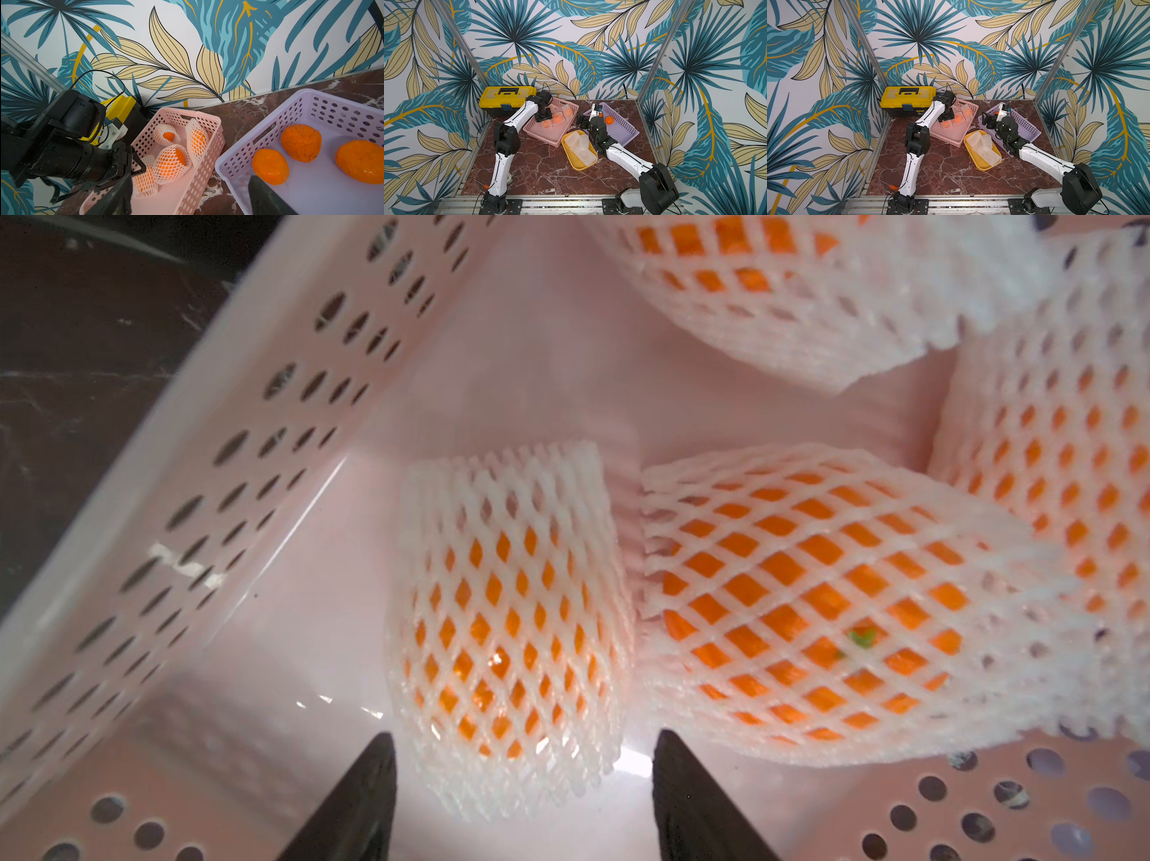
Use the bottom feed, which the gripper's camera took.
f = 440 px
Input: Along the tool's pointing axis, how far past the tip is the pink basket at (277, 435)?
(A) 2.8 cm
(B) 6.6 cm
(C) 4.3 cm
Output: (A) 2.8 cm
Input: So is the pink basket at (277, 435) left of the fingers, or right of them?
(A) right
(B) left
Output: (B) left
